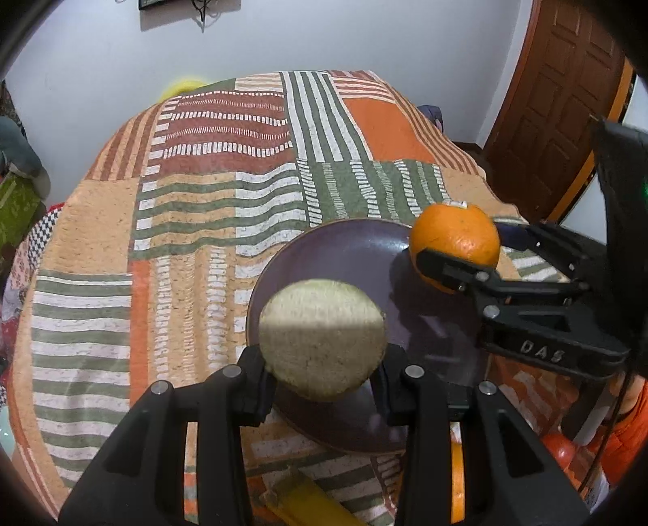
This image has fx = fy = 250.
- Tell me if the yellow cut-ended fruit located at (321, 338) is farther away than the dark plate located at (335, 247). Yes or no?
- no
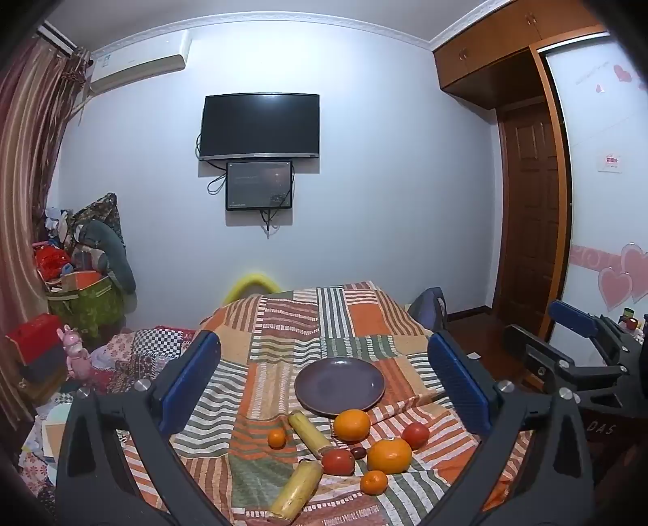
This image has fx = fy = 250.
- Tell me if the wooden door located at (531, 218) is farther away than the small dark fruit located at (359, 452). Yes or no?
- yes
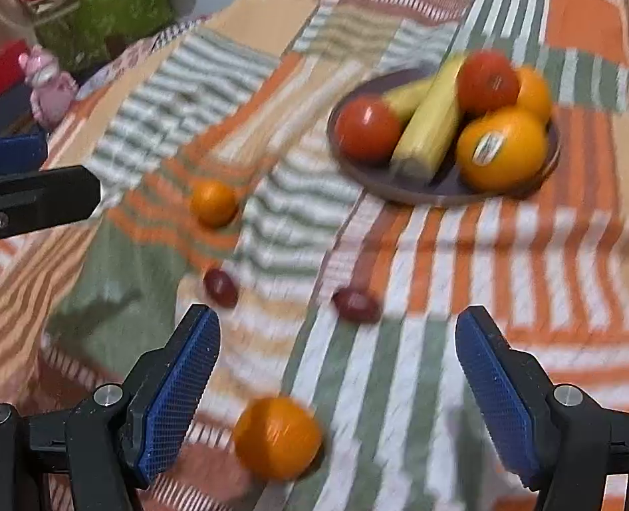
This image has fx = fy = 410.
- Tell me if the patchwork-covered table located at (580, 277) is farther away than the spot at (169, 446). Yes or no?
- yes
